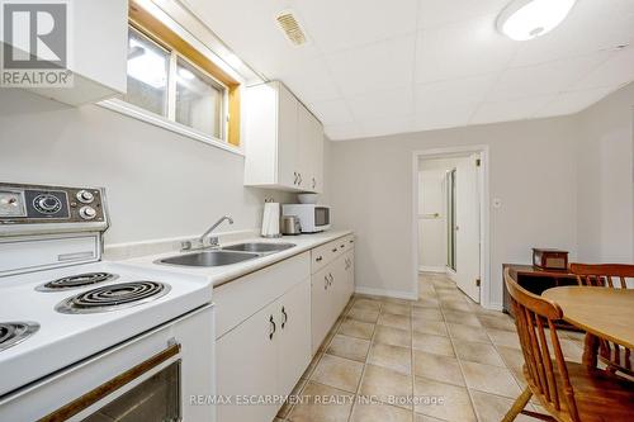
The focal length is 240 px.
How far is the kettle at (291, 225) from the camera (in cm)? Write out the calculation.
Edge pixels: (291, 215), (291, 235)
True size ≈ 20.0 cm
Size in the image = 235 - 215 = 20 px
Depth = focal length * true size / size in the image = 240 * 20.0 / 20 = 240.0 cm
